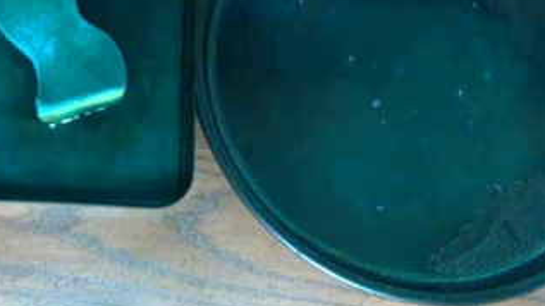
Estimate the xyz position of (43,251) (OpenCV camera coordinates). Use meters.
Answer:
(-0.161, 0.070, 0.373)

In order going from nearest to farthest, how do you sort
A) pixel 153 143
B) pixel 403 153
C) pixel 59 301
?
pixel 59 301, pixel 153 143, pixel 403 153

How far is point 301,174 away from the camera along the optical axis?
42.3cm

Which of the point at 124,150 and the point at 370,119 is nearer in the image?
the point at 124,150

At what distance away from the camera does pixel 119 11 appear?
0.420m

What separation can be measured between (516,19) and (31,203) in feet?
1.344

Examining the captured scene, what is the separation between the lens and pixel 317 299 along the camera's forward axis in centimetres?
41.1

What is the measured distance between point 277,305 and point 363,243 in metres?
0.077

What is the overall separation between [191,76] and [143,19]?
62 mm

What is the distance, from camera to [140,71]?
0.414 meters

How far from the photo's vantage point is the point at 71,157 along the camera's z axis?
38.9cm

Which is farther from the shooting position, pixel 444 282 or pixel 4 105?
pixel 444 282

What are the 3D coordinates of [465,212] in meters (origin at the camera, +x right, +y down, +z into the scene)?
(0.140, 0.044, 0.445)

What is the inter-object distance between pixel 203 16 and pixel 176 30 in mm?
24

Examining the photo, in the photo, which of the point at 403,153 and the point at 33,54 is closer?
the point at 33,54

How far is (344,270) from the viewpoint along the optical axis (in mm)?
405

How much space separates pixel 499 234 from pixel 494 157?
0.059 m

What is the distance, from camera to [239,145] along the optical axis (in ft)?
1.367

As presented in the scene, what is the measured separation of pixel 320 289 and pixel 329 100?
141 millimetres

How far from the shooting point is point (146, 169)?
1.313 ft

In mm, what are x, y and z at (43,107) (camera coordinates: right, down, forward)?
(-157, -32, 365)

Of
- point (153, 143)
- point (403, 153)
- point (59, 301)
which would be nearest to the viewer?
point (59, 301)

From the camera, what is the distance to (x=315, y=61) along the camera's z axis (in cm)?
44.5
